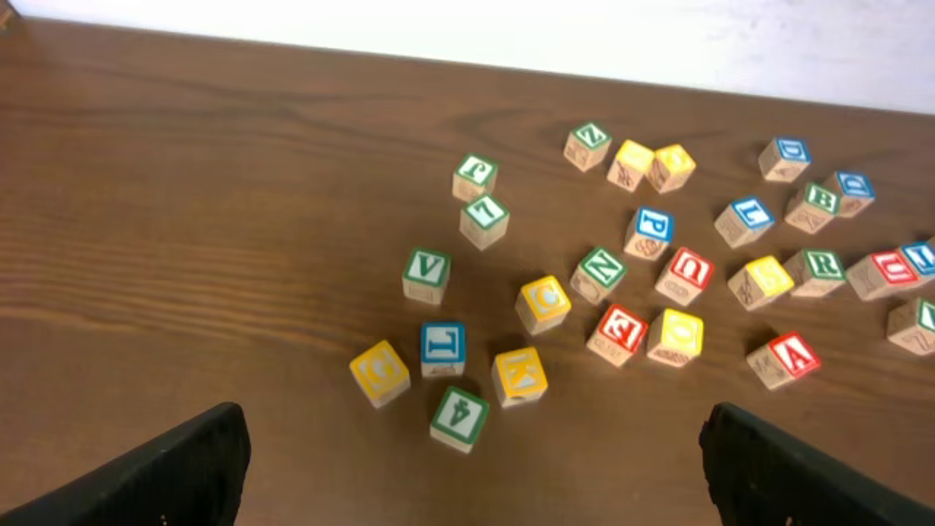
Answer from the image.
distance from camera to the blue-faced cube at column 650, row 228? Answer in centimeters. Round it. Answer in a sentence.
The picture puts the blue-faced cube at column 650, row 228 at a depth of 40 cm.
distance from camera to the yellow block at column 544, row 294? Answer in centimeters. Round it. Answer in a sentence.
The picture puts the yellow block at column 544, row 294 at a depth of 36 cm.
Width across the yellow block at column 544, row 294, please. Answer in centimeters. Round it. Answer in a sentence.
Measured across, the yellow block at column 544, row 294 comes to 3 cm.
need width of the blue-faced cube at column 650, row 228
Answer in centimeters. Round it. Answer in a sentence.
From the image, the width of the blue-faced cube at column 650, row 228 is estimated at 4 cm.
